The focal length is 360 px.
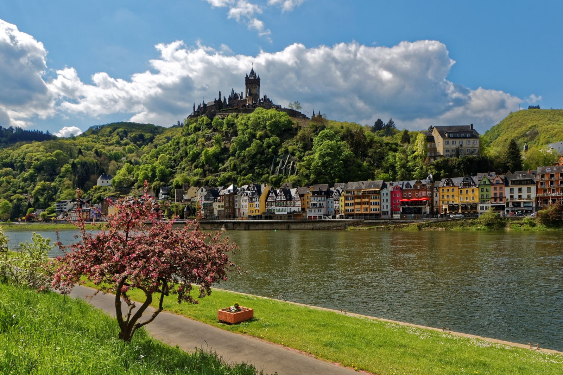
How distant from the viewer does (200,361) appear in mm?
7883

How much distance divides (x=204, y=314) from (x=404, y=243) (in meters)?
44.4

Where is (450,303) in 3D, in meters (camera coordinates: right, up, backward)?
(9.97, -6.87, -21.19)

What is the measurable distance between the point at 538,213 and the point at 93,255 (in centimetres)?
8203

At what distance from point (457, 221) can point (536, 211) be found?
54.7ft

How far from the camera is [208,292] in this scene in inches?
320

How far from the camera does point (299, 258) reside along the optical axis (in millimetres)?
39906

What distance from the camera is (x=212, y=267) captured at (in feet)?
27.1

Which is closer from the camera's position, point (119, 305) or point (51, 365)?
point (51, 365)

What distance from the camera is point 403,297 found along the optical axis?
22531 mm

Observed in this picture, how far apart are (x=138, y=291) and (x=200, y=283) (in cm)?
1287

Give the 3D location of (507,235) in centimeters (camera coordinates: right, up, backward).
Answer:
(3874, -821, -6166)

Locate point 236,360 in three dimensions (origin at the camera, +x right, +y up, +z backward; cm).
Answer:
(-117, -449, -934)

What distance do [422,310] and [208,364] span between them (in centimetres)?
1562

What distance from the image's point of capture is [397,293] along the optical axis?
23.6m

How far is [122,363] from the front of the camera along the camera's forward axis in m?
6.75

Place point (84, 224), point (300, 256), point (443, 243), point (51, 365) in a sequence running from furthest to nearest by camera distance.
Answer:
1. point (443, 243)
2. point (300, 256)
3. point (84, 224)
4. point (51, 365)

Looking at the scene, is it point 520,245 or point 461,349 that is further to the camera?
point 520,245

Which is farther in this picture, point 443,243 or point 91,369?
point 443,243

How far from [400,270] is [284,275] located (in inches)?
416

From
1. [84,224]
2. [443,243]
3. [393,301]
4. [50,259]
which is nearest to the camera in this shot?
[84,224]

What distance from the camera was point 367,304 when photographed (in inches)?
819

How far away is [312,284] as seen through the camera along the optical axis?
1033 inches
